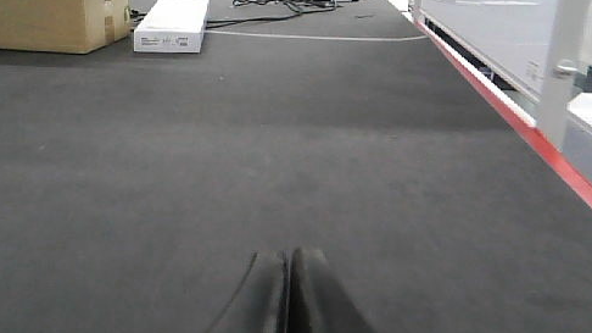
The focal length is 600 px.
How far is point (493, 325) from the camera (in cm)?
42.2
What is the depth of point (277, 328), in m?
0.093
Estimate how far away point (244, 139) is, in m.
0.767
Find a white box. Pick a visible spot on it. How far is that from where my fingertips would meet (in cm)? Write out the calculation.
Where the fingertips would meet: at (289, 293), depth ≈ 12.0 cm
White box: at (172, 27), depth ≈ 129.0 cm
Forward = object depth - fingertip depth = 129.0 - 12.0 = 117.0 cm
Right of the fingertips ≈ -24.9 cm
Down from the fingertips ≈ -27.6 cm
Distance = sqrt(forward^2 + right^2 + down^2) = sqrt(117.0^2 + (-24.9)^2 + (-27.6)^2) = 122.8 cm
